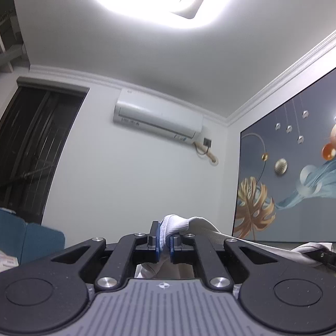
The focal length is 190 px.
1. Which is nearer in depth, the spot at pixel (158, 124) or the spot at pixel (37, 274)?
spot at pixel (37, 274)
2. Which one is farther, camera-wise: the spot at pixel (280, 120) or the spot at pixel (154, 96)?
spot at pixel (154, 96)
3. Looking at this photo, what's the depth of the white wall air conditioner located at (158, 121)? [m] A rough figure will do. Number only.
1.7
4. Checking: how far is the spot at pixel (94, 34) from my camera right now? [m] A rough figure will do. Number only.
1.3
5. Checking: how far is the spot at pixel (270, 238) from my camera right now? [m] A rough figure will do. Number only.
1.1
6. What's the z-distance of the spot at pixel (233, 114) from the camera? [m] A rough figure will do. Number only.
2.0
